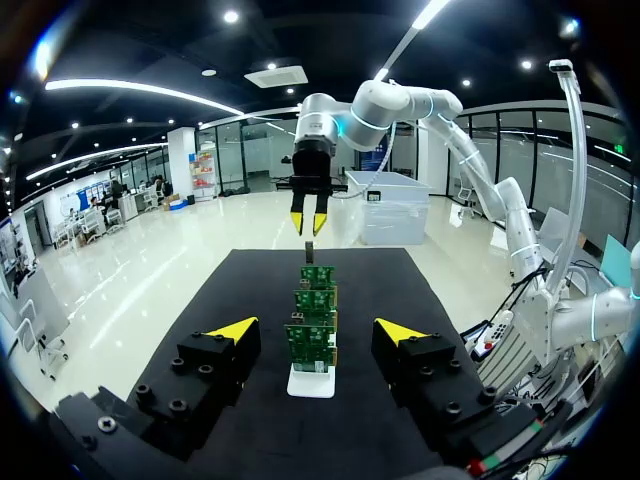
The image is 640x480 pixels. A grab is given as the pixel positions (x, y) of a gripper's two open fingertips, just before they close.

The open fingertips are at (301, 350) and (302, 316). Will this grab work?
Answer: Yes

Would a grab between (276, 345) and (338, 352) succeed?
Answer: No

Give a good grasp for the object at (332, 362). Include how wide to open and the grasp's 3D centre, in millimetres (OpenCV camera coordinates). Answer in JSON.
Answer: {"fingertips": [[282, 330], [339, 336]], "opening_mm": 80, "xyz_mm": [-16, 124, 268]}

